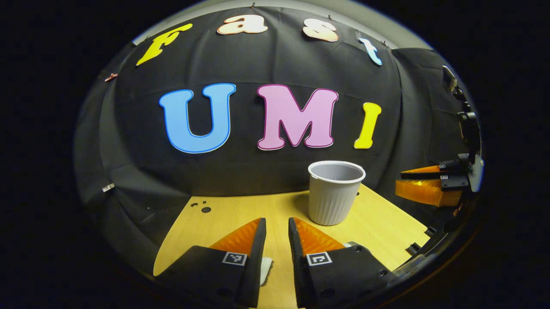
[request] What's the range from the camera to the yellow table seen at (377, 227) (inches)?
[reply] 15.1 inches
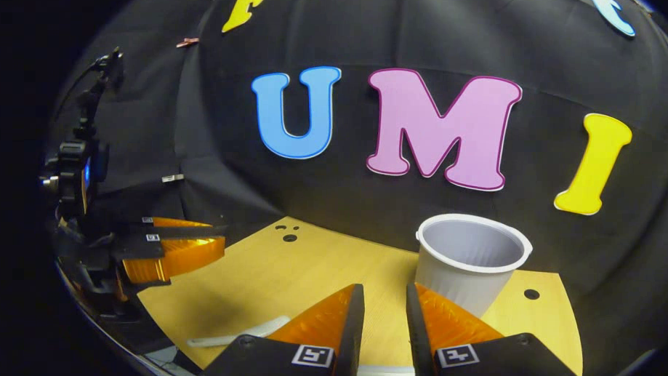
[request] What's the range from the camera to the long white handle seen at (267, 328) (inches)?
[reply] 16.6 inches
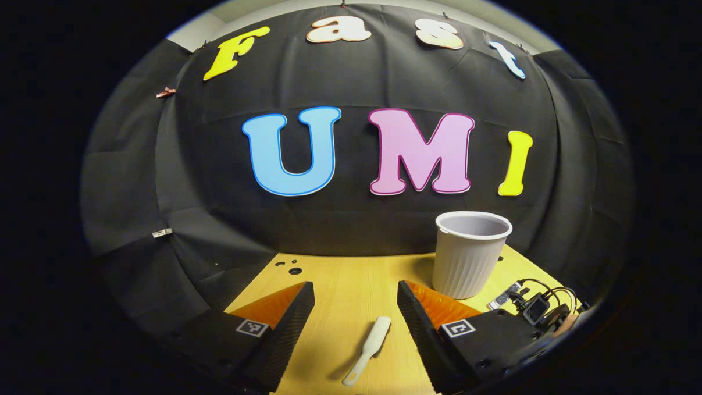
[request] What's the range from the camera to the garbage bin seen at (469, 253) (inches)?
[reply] 14.4 inches
